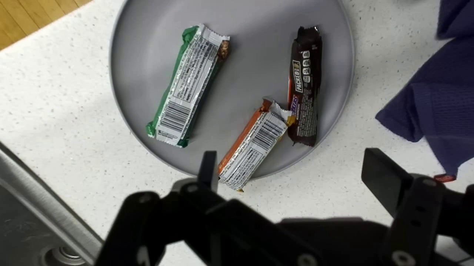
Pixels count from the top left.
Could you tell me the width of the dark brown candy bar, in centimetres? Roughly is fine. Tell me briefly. 4 centimeters or so.
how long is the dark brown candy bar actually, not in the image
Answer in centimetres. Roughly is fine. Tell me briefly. It's about 13 centimeters long.
